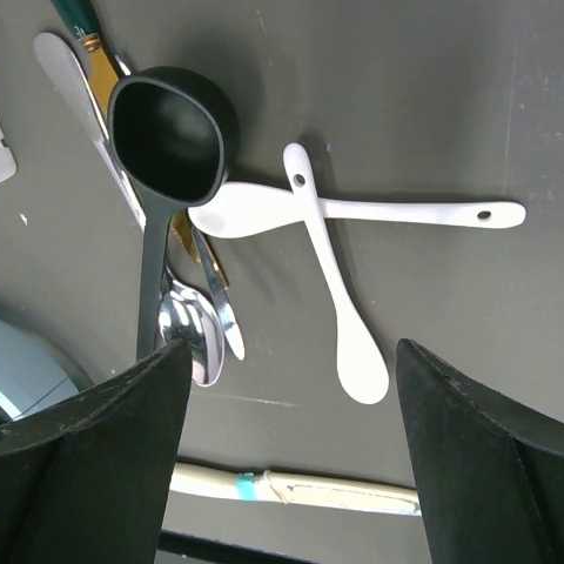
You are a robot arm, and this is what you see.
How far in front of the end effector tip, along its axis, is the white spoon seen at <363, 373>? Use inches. About 1.1 in.
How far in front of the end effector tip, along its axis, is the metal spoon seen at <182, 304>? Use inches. About 2.4 in.
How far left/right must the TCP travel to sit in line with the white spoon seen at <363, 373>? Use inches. Right: 1.3 in.
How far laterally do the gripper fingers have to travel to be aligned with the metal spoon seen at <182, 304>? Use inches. Left: 2.2 in.
